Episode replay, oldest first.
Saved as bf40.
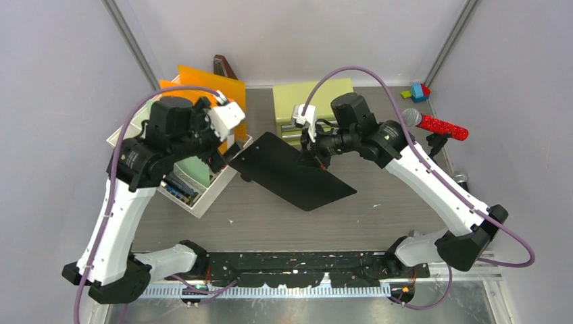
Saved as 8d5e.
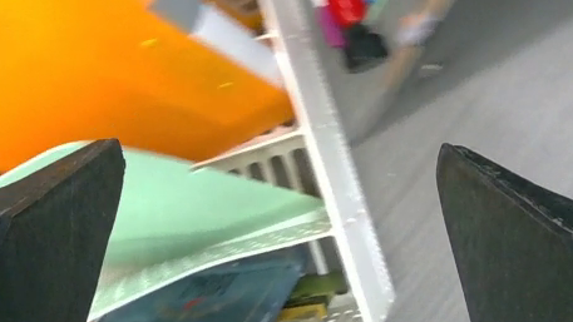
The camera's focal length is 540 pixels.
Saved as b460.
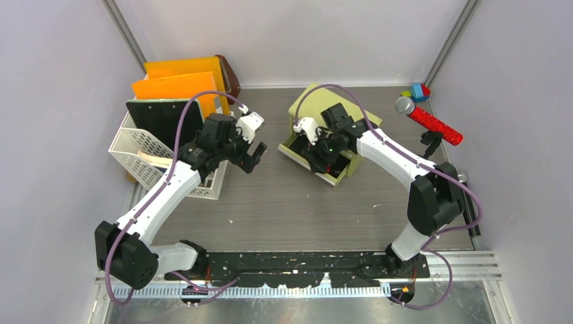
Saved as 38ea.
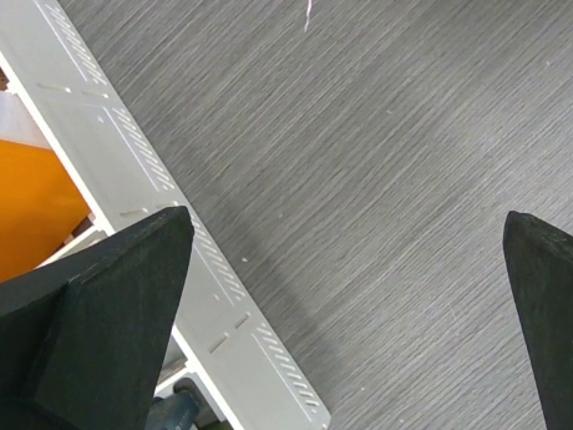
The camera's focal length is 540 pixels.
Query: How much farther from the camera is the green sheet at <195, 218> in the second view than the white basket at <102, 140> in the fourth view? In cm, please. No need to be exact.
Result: 9
